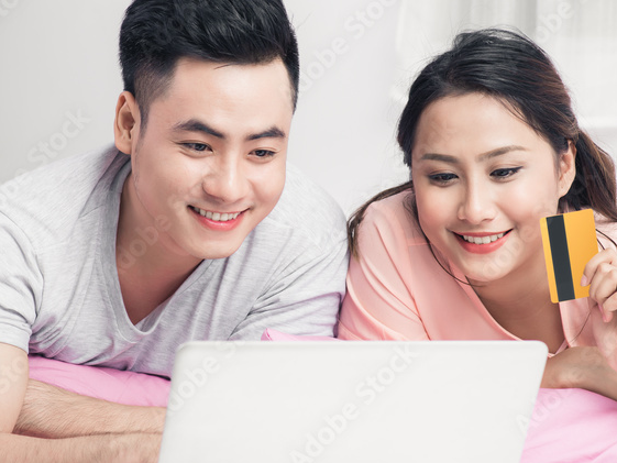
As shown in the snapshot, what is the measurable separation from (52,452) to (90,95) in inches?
71.3

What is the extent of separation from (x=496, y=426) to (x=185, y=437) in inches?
10.9

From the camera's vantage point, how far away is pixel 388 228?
1.40 m

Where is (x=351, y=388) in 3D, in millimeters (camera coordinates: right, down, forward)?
(36, 133, 803)

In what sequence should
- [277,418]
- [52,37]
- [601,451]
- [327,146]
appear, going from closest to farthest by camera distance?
[277,418] → [601,451] → [327,146] → [52,37]

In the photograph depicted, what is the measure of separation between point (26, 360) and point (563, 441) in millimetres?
660

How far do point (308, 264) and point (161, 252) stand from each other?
8.3 inches

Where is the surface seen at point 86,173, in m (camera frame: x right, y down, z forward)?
(-0.31, -0.08, 1.30)

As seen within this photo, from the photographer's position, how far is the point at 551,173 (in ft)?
4.24

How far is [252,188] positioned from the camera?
1154mm

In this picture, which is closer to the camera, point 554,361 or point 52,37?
point 554,361

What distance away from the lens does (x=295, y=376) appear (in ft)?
2.61

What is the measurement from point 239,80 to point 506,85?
374 millimetres

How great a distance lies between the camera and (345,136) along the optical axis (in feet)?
7.33

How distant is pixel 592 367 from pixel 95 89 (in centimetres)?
177

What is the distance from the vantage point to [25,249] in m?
1.18

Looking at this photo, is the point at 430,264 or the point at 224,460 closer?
the point at 224,460

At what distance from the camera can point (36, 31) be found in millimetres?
2790

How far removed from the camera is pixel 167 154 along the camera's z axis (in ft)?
3.74

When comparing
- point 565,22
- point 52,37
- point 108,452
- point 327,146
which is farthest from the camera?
point 52,37

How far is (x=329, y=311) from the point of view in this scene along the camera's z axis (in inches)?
53.5

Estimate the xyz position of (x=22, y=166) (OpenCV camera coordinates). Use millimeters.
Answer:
(-870, -197, 2843)
